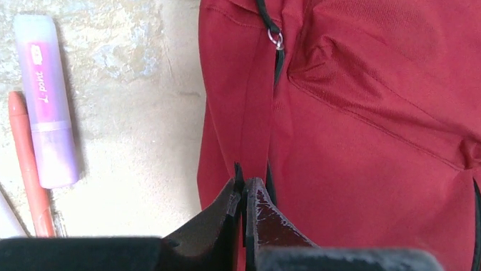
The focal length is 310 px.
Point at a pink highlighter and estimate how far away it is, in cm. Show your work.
Position in the image: (35, 26)
Edges: (32, 15), (61, 187)
Size in pixels = √((61 − 32)² + (187 − 15)²) = 174 px
Physical size ≈ 11.7 cm
Depth = focal length × physical size ÷ size in pixels = 310 × 11.7 ÷ 174 = 20.8 cm
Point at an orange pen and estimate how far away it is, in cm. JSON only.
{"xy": [37, 194], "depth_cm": 21.1}
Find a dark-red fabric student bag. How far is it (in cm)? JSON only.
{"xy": [365, 53], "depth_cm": 25.0}
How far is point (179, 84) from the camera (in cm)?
25.5
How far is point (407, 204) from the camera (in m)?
0.27
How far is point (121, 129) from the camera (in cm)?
24.0
